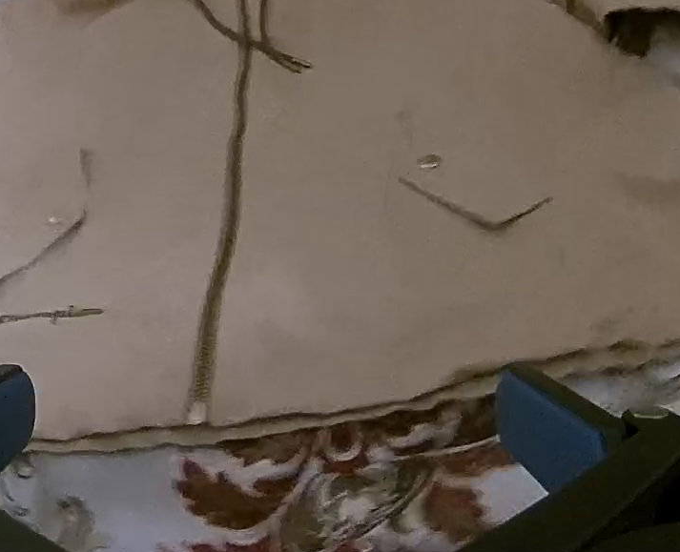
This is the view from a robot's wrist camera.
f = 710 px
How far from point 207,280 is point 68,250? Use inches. ~4.3 inches
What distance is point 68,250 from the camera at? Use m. Somewhere near 0.423 meters.
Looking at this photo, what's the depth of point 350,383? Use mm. Roughly 313 millimeters from the viewpoint.
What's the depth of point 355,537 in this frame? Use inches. Somewhere near 10.6 inches.
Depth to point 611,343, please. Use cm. Estimated at 28.9 centimeters.
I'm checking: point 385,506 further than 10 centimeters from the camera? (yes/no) Yes.
